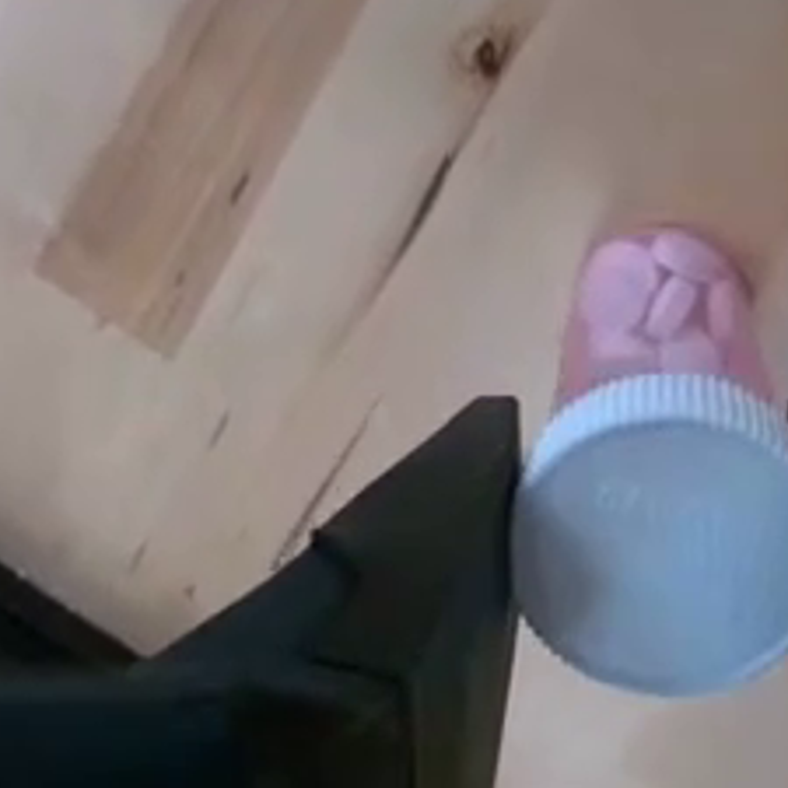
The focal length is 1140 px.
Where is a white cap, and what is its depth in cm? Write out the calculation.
Pixel: (674, 523)
Opposite edges: (672, 376), (672, 695)
Size in the image = 695 - 376 = 319 px
True size ~ 2.6 cm
Depth = focal length * true size / size in the image = 1140 * 2.6 / 319 = 9.3 cm
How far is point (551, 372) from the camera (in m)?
0.156
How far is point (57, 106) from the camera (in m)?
0.159
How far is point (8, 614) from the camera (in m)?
0.177
